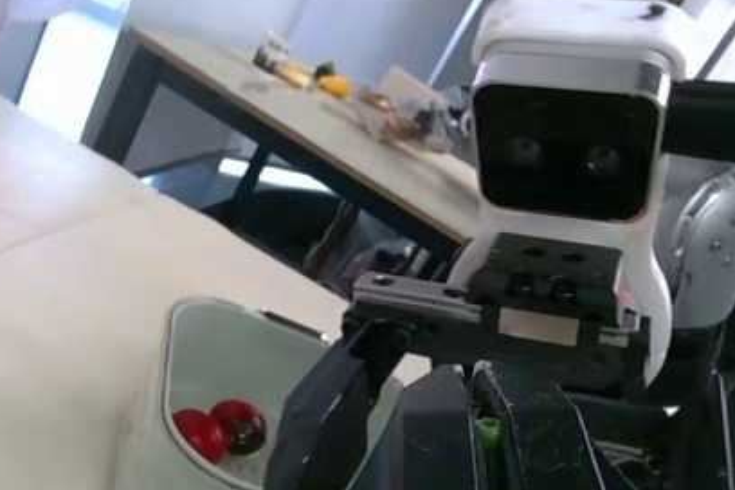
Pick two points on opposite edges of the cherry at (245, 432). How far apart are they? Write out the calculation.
Physical size: about 3.1 cm
Opposite edges: (229, 400), (255, 451)
Size in pixels = sqrt((255 - 229)^2 + (451 - 400)^2) = 57 px
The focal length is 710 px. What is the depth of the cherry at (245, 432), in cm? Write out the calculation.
Depth = focal length * physical size / size in pixels = 710 * 3.1 / 57 = 38.6 cm
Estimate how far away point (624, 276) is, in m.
0.18
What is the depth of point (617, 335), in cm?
16.8
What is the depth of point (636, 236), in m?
0.17
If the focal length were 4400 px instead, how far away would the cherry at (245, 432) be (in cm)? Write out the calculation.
Depth = focal length * physical size / size in pixels = 4400 * 3.1 / 57 = 239.3 cm
